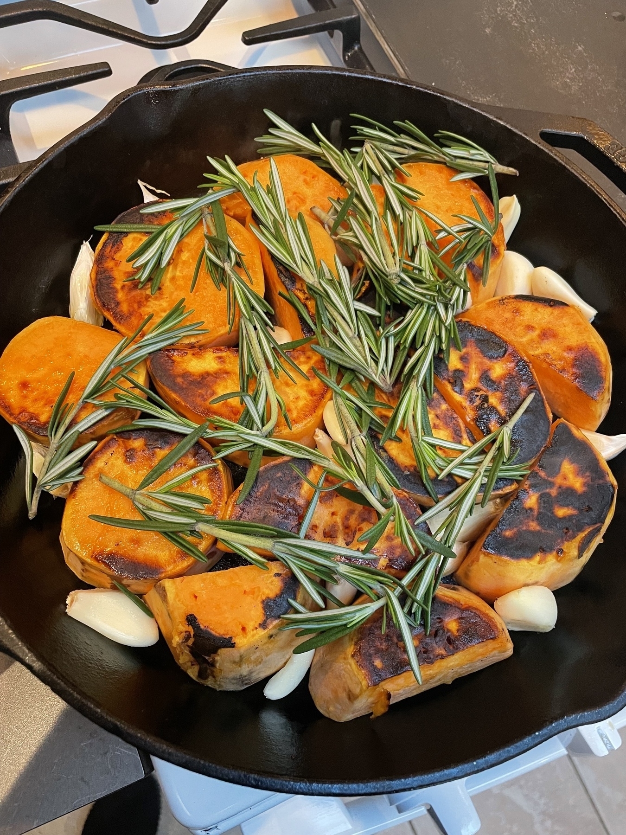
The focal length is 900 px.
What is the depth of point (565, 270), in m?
0.417
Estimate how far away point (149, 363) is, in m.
0.359
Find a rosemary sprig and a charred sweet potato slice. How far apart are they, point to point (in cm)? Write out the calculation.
Rosemary sprig: at (93, 394), depth: about 34.5 cm
Charred sweet potato slice: at (387, 664), depth: about 32.4 cm
Difference in the image plane: about 14.7 cm
Depth difference = 34.5 - 32.4 = 2.1 cm
Straight-line distance = sqrt(difference in the image plane^2 + depth difference^2) = sqrt(14.7^2 + 2.1^2) = 14.8 cm
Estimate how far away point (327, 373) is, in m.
0.365
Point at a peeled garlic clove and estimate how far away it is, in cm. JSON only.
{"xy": [112, 616], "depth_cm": 33.8}
